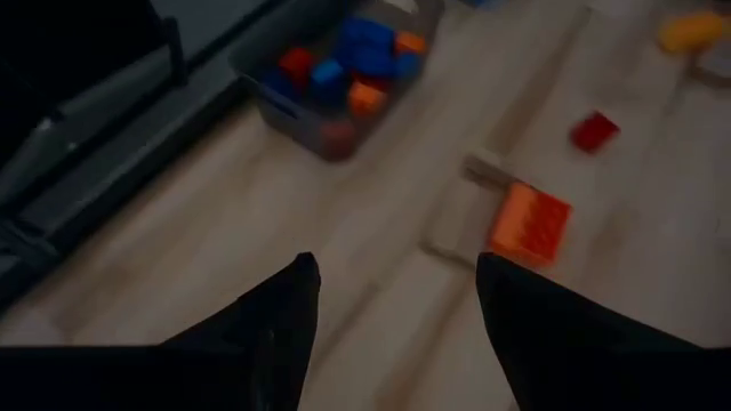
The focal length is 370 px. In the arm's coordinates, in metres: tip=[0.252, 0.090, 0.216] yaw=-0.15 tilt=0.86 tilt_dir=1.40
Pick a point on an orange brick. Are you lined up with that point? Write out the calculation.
Orange brick: pixel (409, 43)
Spot straight below the gripper: (374, 362)
Offset right in the image ≈ 0.039 m
Offset up in the image ≈ 0.319 m
Image right, in the arm's axes = (cos(yaw), sin(yaw)) = (cos(-0.15), sin(-0.15)) = (0.989, -0.149)
Image up, in the arm's axes = (-sin(yaw), cos(yaw)) = (0.149, 0.989)
Move = offset right × image right + offset up × image up = 0.039 × (0.989, -0.149) + 0.319 × (0.149, 0.989) = (0.086, 0.310) m
Target = tip + move = (0.252, 0.090) + (0.086, 0.310) = (0.338, 0.400) m
Length of the move = √(0.086² + 0.310²) = 0.322 m
Lined up (within 0.02 m)? 0.322 ≥ 0.02, so no
